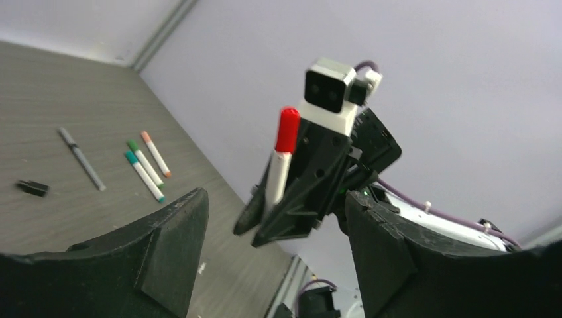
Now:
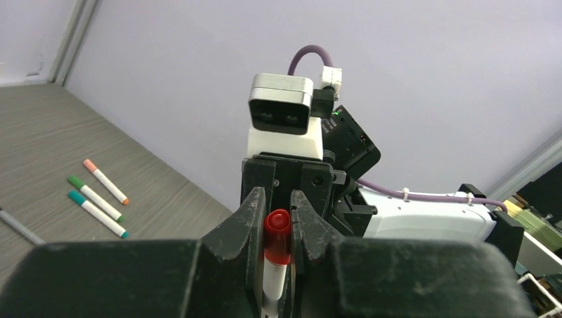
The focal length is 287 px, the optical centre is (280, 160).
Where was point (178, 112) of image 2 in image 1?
[227, 113]
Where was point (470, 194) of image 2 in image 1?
[488, 224]
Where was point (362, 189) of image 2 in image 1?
[385, 191]
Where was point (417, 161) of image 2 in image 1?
[438, 203]
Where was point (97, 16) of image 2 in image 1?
[183, 23]
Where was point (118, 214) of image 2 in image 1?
[160, 181]
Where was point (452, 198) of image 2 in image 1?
[470, 223]
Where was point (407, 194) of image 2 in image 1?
[428, 207]
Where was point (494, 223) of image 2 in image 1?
[505, 250]
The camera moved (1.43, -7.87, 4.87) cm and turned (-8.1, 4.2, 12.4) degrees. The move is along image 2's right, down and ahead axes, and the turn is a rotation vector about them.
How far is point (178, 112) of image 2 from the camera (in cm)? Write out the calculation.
Same point in image 1: (227, 113)
Lens distortion: small
Corrected for the turn = (227, 113) rotated by (8.1, -4.2, -12.4) degrees = (189, 85)
Disparity in y = 85 - 112 = -27 px
Pixels from centre = 85 - 160 = -75 px
Depth = (focal length * move down - pixels from centre * move ahead) / disparity = (287 * (-7.87) - (-75) * 4.87) / (-27) = (-2258.69 - (-365.25)) / (-27) = -1893.44 / (-27) = 70.1 cm
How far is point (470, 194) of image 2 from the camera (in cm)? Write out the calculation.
Same point in image 1: (488, 224)
Lens distortion: small
Corrected for the turn = (488, 224) rotated by (8.1, -4.2, -12.4) degrees = (460, 140)
Disparity in y = 140 - 194 = -54 px
Pixels from centre = 140 - 160 = -20 px
Depth = (focal length * move down - pixels from centre * move ahead) / disparity = (287 * (-7.87) - (-20) * 4.87) / (-54) = (-2258.69 - (-97.4)) / (-54) = -2161.29 / (-54) = 40.0 cm
